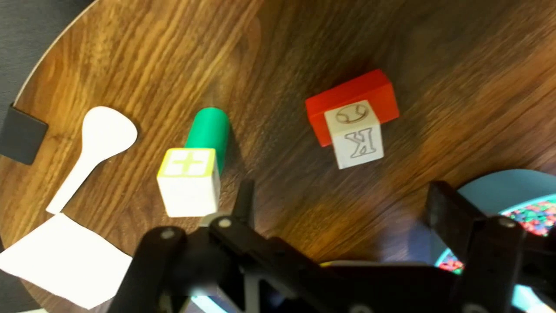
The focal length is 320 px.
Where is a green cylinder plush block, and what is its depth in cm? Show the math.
Position in the image: (209, 131)
Edge pixels: (189, 131), (227, 144)
Size in the image = sqrt((227 - 189)^2 + (144 - 131)^2) = 40 px
Real size: about 2.8 cm
Depth = focal length * real size / size in the image = 320 * 2.8 / 40 = 22.4 cm
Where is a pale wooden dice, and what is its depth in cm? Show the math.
Position in the image: (188, 177)
Edge pixels: (187, 148), (189, 216)
Size in the image = sqrt((189 - 187)^2 + (216 - 148)^2) = 68 px
Real size: about 4.1 cm
Depth = focal length * real size / size in the image = 320 * 4.1 / 68 = 19.3 cm
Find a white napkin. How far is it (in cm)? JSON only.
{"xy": [62, 258], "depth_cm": 34.3}
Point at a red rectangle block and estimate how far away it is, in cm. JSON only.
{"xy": [369, 87], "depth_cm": 21.9}
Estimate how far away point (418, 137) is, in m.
0.274
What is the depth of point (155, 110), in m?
0.247
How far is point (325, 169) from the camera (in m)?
0.290
